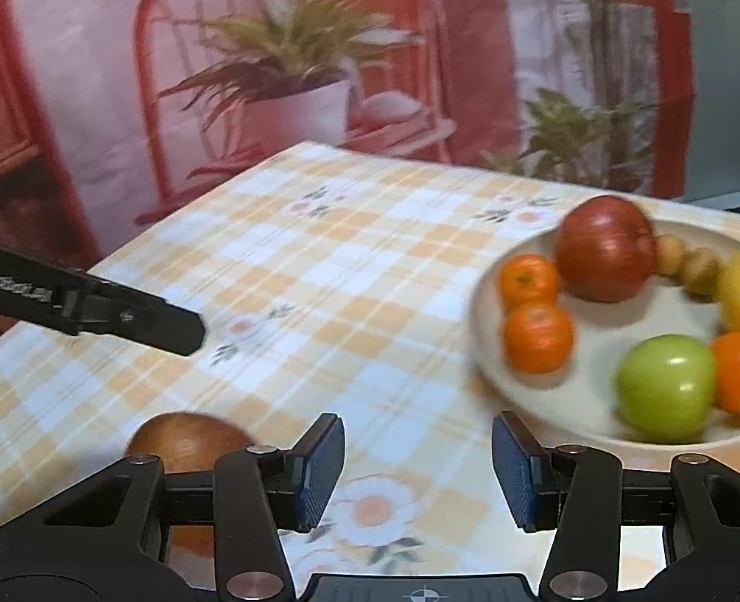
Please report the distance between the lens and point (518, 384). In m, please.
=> Estimated at 0.261 metres.
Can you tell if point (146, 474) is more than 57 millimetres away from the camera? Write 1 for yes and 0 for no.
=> 1
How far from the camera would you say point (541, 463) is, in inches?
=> About 4.0 inches.
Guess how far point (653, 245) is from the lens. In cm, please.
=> Point (653, 245) sits about 27.6 centimetres away.
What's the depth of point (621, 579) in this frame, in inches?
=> 6.8 inches or so.
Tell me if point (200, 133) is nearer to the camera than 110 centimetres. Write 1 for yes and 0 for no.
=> 1
